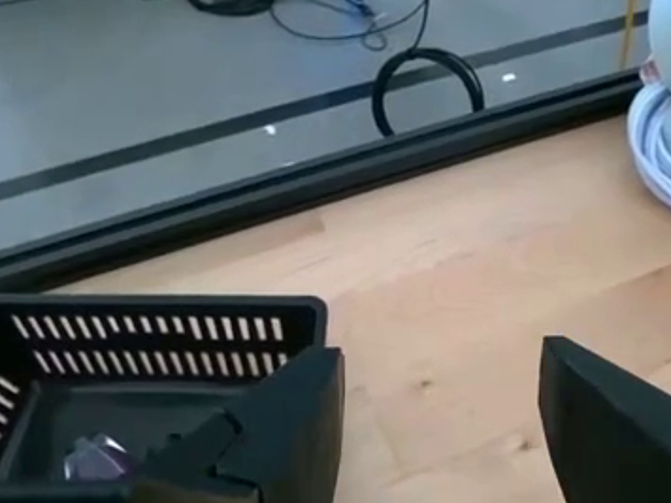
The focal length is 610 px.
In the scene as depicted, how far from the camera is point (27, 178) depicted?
5.411 feet

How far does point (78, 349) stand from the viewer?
0.917 ft

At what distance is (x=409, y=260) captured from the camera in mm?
323

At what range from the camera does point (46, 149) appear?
67.55 inches

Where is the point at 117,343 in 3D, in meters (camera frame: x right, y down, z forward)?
(-0.094, 0.040, 0.274)

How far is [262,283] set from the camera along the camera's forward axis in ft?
1.056

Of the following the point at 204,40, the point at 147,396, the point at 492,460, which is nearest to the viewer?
the point at 492,460

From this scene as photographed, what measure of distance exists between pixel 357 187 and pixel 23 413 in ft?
0.657

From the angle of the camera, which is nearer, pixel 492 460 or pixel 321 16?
pixel 492 460

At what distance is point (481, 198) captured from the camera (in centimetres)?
34.6

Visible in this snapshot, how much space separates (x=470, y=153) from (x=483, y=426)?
0.171m

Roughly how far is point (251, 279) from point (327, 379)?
242mm

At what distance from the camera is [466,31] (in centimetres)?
192.4

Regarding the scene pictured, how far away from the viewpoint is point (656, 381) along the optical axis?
268 mm

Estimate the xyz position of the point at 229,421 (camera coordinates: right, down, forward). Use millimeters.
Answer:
(-12, 20, 73)

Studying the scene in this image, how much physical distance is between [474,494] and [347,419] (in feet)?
0.204

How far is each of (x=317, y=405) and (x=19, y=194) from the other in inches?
68.25

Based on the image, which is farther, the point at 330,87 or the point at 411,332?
the point at 330,87

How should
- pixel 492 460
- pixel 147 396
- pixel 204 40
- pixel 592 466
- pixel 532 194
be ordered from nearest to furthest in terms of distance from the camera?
pixel 592 466 → pixel 492 460 → pixel 147 396 → pixel 532 194 → pixel 204 40

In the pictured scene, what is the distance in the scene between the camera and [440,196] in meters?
0.350

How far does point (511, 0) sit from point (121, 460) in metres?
2.109

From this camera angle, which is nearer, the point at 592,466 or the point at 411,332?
the point at 592,466

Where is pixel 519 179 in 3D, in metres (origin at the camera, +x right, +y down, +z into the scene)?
(0.109, -0.042, 0.354)
